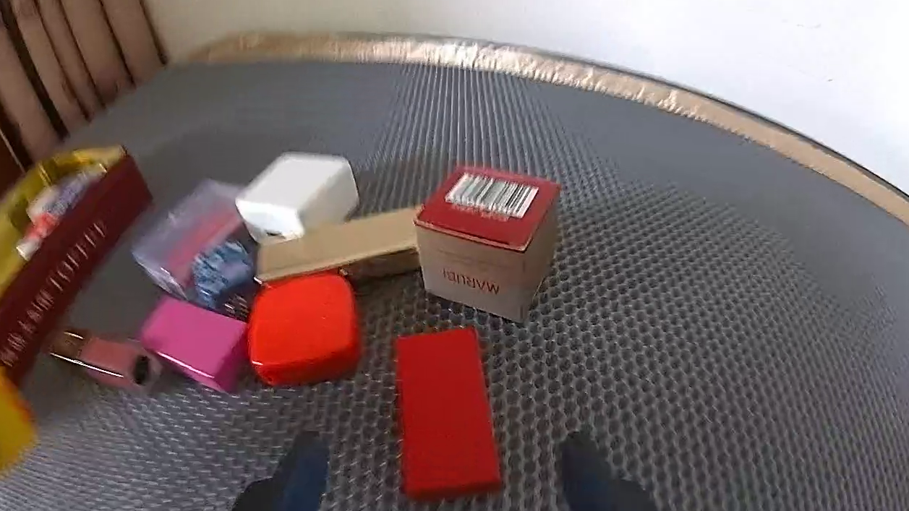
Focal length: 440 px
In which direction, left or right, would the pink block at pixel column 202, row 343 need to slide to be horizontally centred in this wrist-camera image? right
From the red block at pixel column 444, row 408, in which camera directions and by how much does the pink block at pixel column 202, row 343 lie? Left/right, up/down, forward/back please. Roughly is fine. left 10cm, then up 2cm, then forward 2cm
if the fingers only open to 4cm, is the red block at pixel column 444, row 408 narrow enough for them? yes
